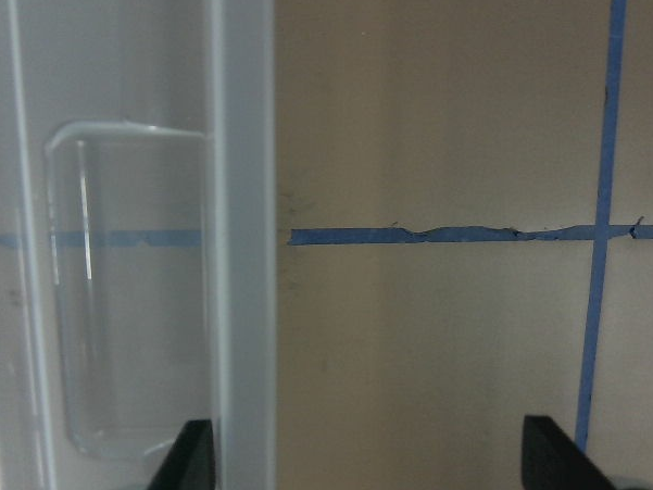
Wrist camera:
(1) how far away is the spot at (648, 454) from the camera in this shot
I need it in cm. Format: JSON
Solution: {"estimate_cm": 36.9}
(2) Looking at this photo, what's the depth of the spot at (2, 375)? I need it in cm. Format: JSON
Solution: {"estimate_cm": 31.1}
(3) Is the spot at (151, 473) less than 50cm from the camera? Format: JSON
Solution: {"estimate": true}
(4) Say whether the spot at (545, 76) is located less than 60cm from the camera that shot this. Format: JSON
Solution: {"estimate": true}
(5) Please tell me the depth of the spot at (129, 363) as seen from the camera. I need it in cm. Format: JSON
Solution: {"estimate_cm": 31.8}
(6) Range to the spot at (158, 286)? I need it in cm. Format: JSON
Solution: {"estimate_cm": 31.2}
